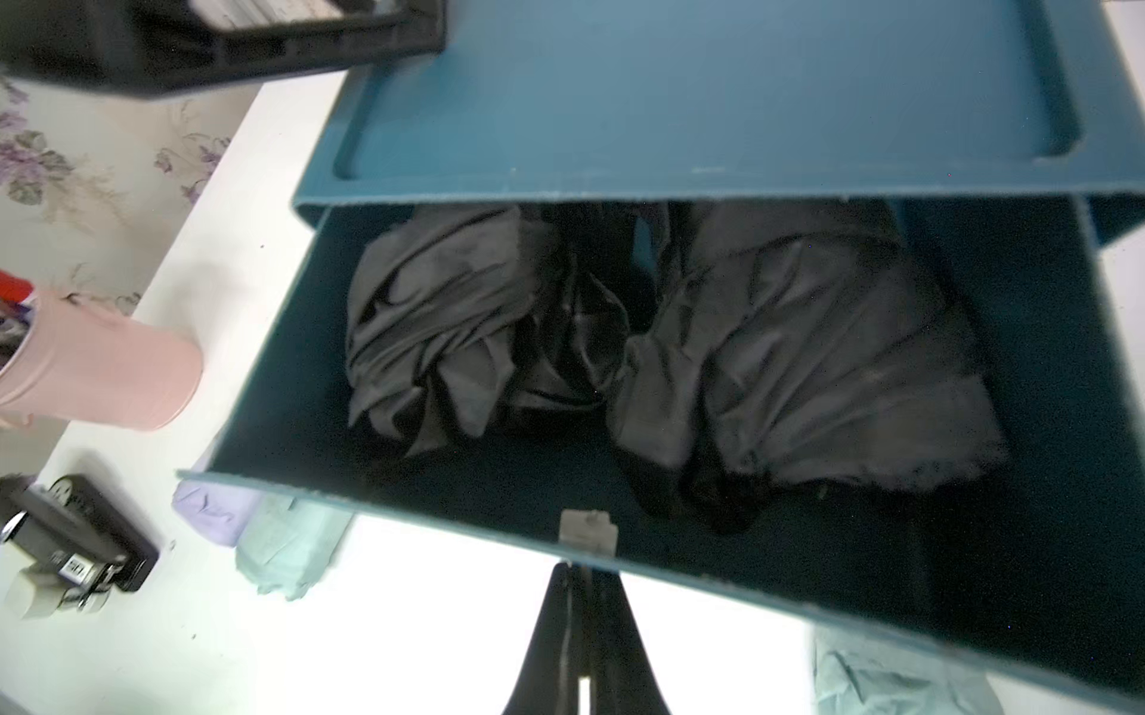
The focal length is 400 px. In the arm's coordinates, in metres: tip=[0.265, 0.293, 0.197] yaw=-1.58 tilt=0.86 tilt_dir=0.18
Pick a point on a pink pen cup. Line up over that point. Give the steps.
Pink pen cup: at (97, 366)
Where the gripper would land: (634, 548)
Error right in the image ≈ -0.413 m
Error up in the image ≈ 0.117 m
Image right, in the arm's axes = (cos(yaw), sin(yaw)) = (cos(-1.58), sin(-1.58)) = (-0.009, -1.000)
Image up, in the arm's axes = (-sin(yaw), cos(yaw)) = (1.000, -0.009)
Move = error right × image right + error up × image up = -0.413 × (-0.009, -1.000) + 0.117 × (1.000, -0.009) = (0.121, 0.412) m
Target = tip + move = (0.265, 0.293) + (0.121, 0.412) = (0.386, 0.705) m
Distance to move = √(0.121² + 0.412²) = 0.429 m
Lined up before moving (within 0.02 m)? 0.429 ≥ 0.02, so no
